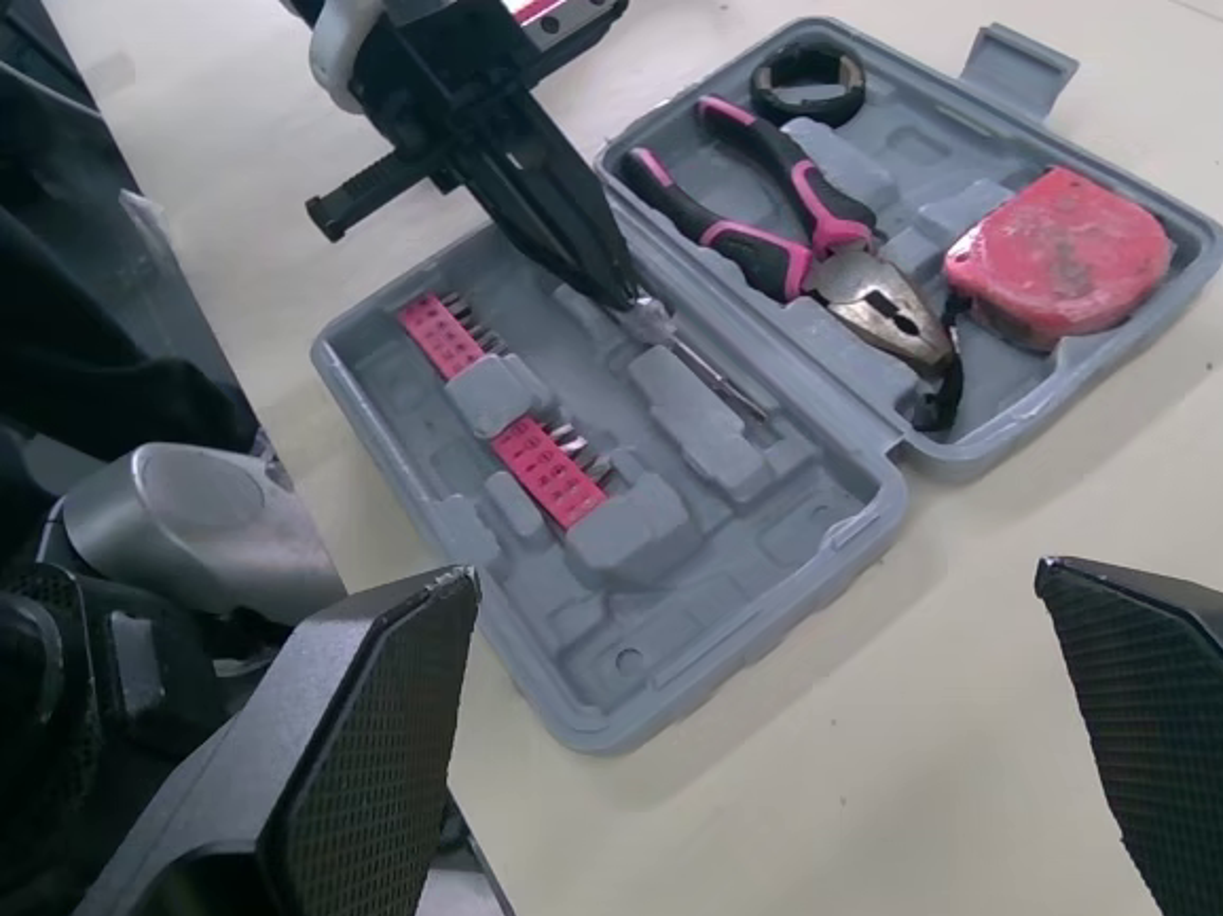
the tape measure at pixel (1052, 229) span across = 5.9 cm.
